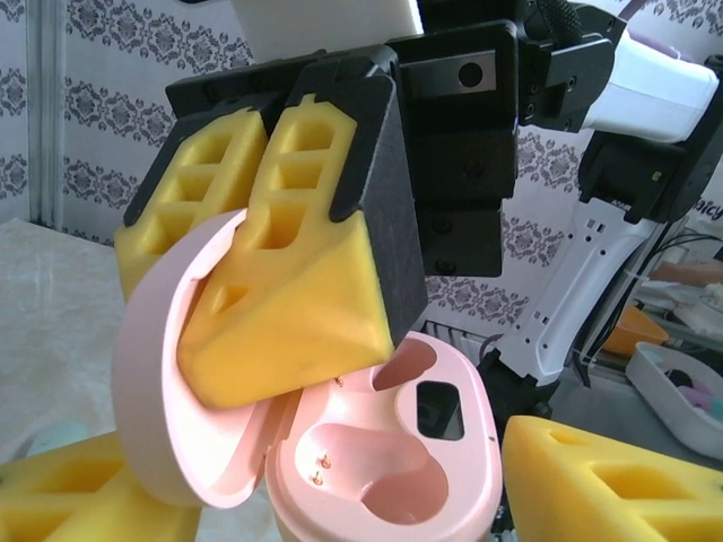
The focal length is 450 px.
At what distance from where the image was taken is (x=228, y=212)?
3.19 inches

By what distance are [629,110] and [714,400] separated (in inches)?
29.25

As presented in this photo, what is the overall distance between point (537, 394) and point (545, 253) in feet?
1.245

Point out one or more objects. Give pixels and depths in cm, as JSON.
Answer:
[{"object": "lid", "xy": [158, 383], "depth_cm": 5.8}]

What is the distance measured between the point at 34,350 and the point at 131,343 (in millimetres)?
558

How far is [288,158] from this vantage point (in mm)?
88

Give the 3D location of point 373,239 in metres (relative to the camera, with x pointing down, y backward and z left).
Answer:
(-0.006, -0.080, -0.003)

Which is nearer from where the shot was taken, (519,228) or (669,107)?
(669,107)

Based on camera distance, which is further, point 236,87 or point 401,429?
point 236,87

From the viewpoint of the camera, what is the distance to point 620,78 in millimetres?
266

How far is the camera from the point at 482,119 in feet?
0.389

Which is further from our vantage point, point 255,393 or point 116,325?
point 116,325

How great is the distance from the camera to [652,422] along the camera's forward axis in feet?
2.452

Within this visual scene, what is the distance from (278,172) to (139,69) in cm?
76.1

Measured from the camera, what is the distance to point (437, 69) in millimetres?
114

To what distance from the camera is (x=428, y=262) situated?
0.465 feet

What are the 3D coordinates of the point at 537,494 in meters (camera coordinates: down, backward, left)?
(0.037, -0.075, -0.031)

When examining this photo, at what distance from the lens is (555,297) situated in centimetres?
44.3
